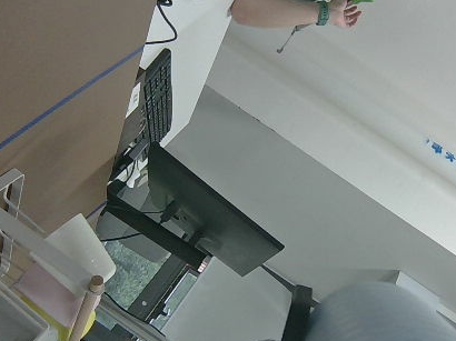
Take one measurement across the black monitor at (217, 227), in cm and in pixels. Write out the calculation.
Actual size ≈ 31.6 cm
Edges: (148, 172), (262, 263)
Apparent size = sqrt((262 - 148)^2 + (263 - 172)^2) = 146 px
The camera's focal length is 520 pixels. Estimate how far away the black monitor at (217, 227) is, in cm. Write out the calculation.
Depth = focal length * actual size / apparent size = 520 * 31.6 / 146 = 112.5 cm
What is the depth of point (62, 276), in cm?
60.0
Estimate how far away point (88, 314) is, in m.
0.598
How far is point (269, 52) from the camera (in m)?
2.606
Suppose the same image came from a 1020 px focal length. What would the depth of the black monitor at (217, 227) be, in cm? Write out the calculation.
Depth = focal length * actual size / apparent size = 1020 * 31.6 / 146 = 220.8 cm
